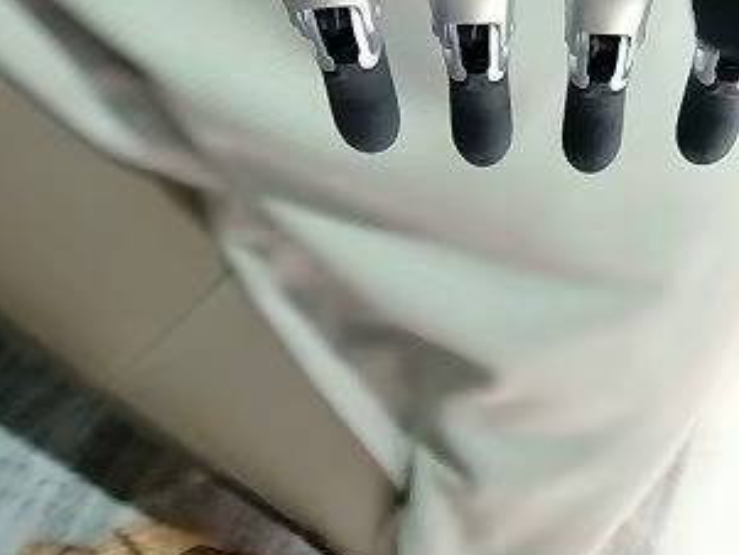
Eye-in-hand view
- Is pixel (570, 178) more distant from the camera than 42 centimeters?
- No.
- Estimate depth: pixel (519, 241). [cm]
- Around 34.0 centimeters.
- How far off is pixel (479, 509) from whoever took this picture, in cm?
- Around 45.6 centimeters.
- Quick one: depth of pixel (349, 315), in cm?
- Around 41.1 centimeters.
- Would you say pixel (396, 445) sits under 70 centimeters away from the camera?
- Yes.
